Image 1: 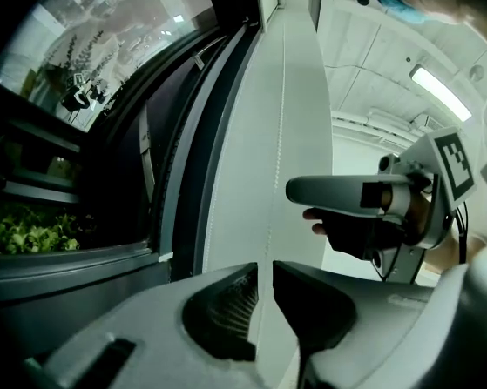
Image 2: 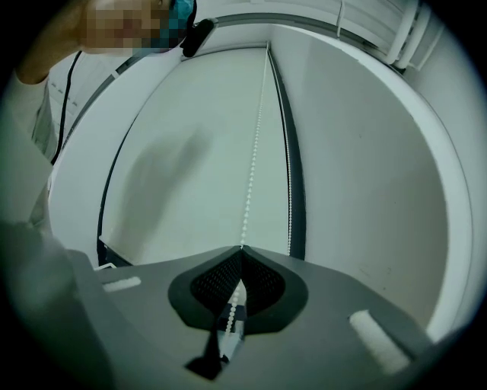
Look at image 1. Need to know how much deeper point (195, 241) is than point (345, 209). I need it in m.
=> 0.139
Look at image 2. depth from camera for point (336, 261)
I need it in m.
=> 0.114
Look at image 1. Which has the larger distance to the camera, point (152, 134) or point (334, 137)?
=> point (334, 137)
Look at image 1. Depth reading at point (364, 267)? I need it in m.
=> 1.249
